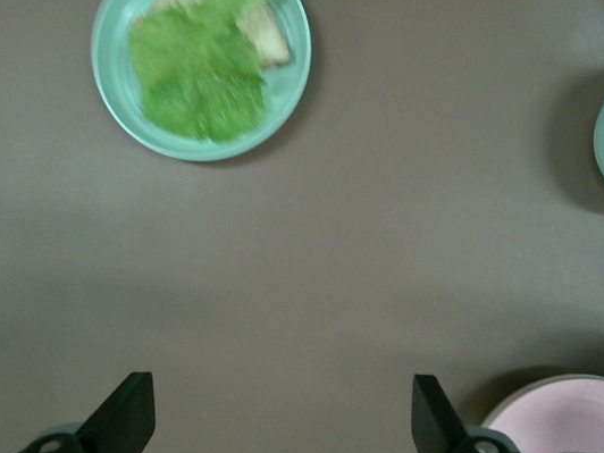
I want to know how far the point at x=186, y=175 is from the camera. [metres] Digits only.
0.421

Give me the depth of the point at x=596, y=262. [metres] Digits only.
0.394

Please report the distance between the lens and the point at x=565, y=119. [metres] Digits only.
0.399

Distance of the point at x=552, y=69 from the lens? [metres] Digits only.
0.402

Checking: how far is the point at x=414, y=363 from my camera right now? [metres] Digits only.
0.401

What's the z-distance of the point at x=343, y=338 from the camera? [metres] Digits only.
0.407

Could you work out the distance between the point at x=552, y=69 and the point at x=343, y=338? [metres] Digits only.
0.315

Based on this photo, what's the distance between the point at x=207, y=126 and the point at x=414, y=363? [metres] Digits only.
0.290

